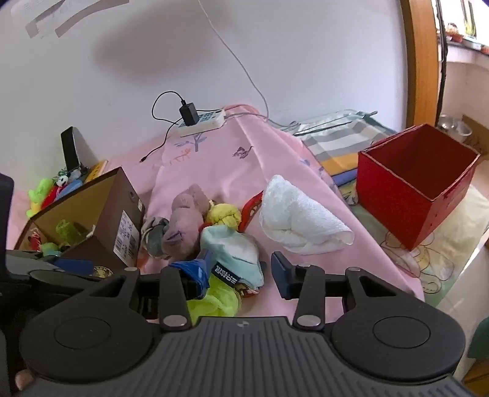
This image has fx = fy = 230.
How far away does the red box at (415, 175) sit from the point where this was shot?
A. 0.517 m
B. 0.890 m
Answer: A
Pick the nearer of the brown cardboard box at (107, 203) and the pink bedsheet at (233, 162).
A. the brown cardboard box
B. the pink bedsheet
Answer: A
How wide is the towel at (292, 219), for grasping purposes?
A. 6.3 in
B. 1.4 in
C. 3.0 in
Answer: C
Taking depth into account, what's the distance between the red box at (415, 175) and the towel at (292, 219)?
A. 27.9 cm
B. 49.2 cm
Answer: B
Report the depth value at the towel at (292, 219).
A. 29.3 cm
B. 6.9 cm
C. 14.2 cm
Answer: A
